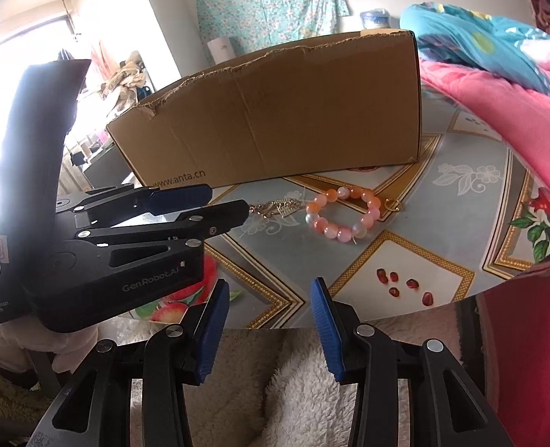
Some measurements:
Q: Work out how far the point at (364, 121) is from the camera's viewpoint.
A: 161 mm.
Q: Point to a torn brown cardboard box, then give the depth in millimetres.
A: (275, 116), 171 mm
